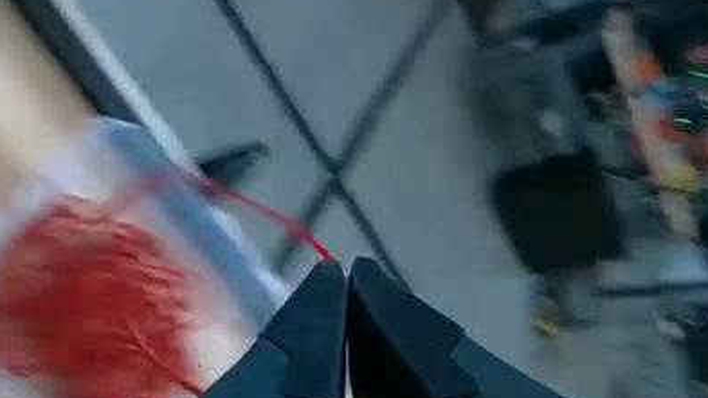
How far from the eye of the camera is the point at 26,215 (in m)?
0.322

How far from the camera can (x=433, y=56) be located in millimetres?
3128

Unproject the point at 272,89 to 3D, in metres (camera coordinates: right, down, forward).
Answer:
(-0.275, -0.369, 1.944)

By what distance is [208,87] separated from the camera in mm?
1687

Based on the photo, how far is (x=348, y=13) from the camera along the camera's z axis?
2.481 meters

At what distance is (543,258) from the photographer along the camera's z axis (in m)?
3.471

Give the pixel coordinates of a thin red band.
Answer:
[294, 229]

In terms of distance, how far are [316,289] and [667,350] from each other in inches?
187.82

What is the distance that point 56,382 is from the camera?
30.9 centimetres

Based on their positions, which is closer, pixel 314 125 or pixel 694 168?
pixel 314 125

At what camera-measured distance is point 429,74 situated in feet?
9.975

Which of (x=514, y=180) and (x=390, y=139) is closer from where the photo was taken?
(x=390, y=139)

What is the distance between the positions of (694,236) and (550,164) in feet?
3.301

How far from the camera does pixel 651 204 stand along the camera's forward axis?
351.7 cm

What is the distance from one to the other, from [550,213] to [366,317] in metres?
3.355

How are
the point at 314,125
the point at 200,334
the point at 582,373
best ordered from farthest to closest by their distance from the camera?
the point at 582,373
the point at 314,125
the point at 200,334

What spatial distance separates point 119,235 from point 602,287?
13.971 feet

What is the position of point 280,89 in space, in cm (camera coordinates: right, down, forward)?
(-25.4, -37.4, 197.2)
